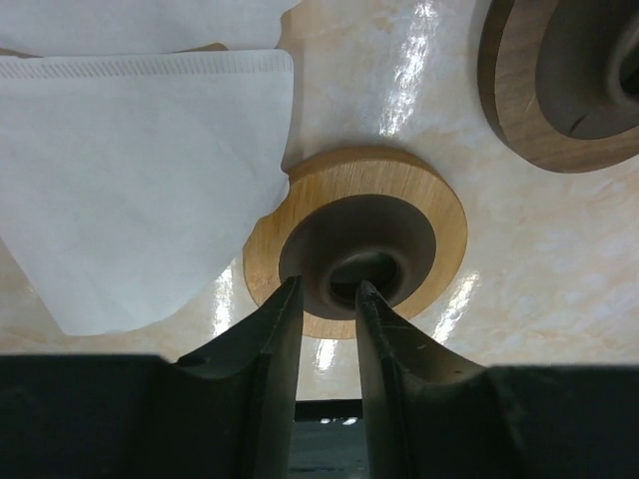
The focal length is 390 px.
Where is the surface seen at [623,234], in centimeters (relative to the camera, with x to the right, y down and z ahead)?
(16.1, -0.3, 20.7)

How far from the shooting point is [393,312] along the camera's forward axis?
107 mm

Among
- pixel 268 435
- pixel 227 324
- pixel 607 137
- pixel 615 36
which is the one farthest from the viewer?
pixel 227 324

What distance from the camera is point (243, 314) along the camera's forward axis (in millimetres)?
196

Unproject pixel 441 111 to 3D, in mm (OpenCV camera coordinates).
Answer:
(45, -50, 150)

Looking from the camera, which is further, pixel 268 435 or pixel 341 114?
pixel 341 114

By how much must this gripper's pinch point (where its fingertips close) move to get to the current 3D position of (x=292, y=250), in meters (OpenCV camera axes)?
(-0.014, -0.015, 0.010)

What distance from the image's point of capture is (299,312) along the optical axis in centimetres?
13.3

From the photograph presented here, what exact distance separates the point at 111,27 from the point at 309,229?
0.298 ft

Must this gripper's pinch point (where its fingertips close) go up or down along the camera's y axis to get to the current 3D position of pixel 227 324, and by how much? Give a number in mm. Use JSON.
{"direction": "down", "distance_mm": 24}

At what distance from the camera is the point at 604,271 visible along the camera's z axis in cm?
22.3

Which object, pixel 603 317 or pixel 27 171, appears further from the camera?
pixel 603 317

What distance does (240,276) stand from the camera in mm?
182

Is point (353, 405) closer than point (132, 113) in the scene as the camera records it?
No

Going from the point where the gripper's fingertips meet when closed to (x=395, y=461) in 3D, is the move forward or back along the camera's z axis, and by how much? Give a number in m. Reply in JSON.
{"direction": "back", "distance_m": 0.081}

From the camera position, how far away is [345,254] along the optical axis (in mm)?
155

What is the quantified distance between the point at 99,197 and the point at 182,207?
3.0 cm

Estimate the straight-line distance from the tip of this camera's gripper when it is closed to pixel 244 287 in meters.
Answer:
0.05

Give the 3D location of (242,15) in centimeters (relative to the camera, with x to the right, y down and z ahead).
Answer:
(-2.5, -6.8, 11.8)

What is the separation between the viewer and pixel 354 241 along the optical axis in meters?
0.15

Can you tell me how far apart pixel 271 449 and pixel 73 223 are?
0.397 ft

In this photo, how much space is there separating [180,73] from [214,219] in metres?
0.05

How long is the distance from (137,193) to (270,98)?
60 millimetres

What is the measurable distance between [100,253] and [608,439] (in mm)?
168

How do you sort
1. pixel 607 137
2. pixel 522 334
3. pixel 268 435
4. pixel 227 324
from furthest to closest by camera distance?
pixel 522 334, pixel 227 324, pixel 607 137, pixel 268 435

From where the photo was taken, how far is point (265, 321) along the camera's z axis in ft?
0.33

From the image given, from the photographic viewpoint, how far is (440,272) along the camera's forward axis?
18.2 centimetres
